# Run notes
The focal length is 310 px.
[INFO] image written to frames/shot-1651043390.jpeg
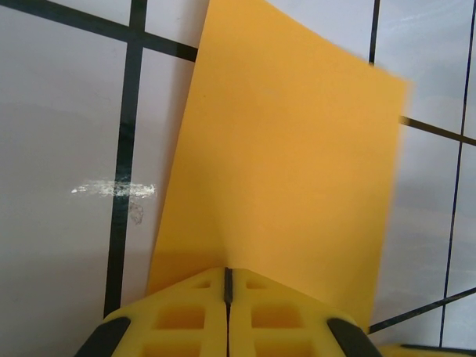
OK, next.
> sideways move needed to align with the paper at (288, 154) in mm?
Measured left/right from the fingertips, the paper at (288, 154) sits 21 millimetres right.
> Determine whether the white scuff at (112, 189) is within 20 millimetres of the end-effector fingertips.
no
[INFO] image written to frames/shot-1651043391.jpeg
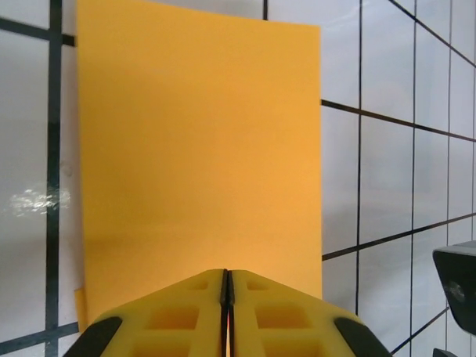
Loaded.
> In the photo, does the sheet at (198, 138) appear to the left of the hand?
yes
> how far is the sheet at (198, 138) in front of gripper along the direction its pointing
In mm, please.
In the pointing direction, the distance still to close between the jaws and the sheet at (198, 138) is 61 millimetres.
